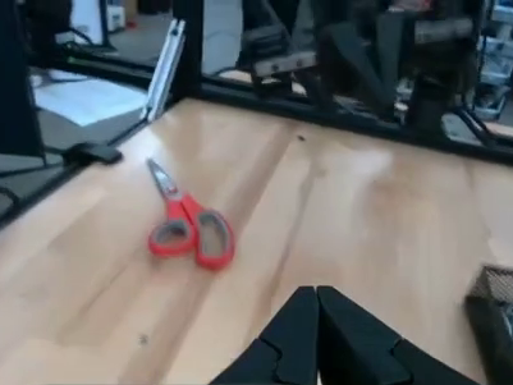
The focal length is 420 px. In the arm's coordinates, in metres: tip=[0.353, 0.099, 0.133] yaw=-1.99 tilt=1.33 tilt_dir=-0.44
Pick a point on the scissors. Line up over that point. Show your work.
Scissors: at (187, 224)
Going straight down, the gripper lands: below the image
Error right in the image ≈ -0.073 m
Error up in the image ≈ 0.215 m
Image right, in the arm's axes = (cos(yaw), sin(yaw)) = (cos(-1.99), sin(-1.99)) = (-0.407, -0.913)
Image up, in the arm's axes = (-sin(yaw), cos(yaw)) = (0.913, -0.407)
Move = error right × image right + error up × image up = -0.073 × (-0.407, -0.913) + 0.215 × (0.913, -0.407) = (0.226, -0.021) m
Target = tip + move = (0.353, 0.099) + (0.226, -0.021) = (0.579, 0.078) m
Length of the move = √(0.226² + (-0.021)²) = 0.227 m
Lined up already (within 0.02 m)? 0.227 ≥ 0.02, so no
